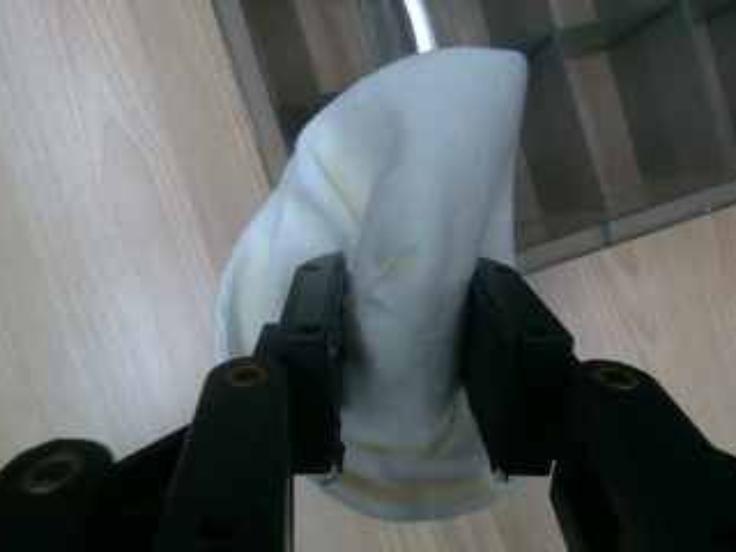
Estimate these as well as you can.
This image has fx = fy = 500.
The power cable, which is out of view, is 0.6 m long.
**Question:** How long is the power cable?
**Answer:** 0.6 m

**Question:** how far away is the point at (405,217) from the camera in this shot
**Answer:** 9.2 cm.

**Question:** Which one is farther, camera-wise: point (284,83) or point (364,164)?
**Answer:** Point (284,83).

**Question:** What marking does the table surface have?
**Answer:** It has a light wood-grain pattern.

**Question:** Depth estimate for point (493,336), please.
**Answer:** 8.3 cm.

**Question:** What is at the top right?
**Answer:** A divided organizer tray

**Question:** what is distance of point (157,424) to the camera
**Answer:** 22.8 cm.

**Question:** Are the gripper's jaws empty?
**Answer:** No, they are holding a piece of white fabric.

